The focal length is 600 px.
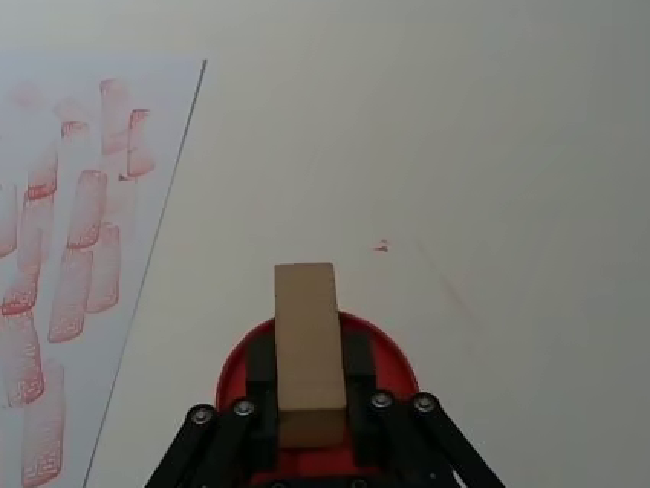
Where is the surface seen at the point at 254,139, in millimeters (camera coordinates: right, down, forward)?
(-32, -48, 272)

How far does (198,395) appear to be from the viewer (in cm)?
20.4

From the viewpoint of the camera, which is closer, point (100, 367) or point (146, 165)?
point (100, 367)

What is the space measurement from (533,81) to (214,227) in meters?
0.174

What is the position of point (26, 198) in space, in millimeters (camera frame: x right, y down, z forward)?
(-127, -19, 248)

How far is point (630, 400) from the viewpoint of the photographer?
0.691 feet

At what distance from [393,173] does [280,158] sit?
0.165 ft

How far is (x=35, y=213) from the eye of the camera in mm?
244

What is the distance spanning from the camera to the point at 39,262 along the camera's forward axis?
231mm

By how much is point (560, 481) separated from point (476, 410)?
1.22 inches

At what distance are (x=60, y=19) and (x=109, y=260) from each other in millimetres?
166

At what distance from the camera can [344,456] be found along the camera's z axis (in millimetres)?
167

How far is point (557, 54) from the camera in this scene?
0.311 m

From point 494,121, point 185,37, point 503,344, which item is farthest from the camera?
point 185,37

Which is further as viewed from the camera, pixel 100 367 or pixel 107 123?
pixel 107 123

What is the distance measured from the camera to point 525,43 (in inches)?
12.38

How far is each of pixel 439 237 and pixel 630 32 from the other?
0.583ft

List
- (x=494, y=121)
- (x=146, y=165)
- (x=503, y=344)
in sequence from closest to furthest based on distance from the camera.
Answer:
(x=503, y=344) < (x=146, y=165) < (x=494, y=121)

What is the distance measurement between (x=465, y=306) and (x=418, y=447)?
0.091 metres

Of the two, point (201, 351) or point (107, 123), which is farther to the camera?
point (107, 123)

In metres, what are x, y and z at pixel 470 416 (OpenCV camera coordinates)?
(0.047, 0.056, 0.204)

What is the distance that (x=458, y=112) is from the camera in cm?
28.6

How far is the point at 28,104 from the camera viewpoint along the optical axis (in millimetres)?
278
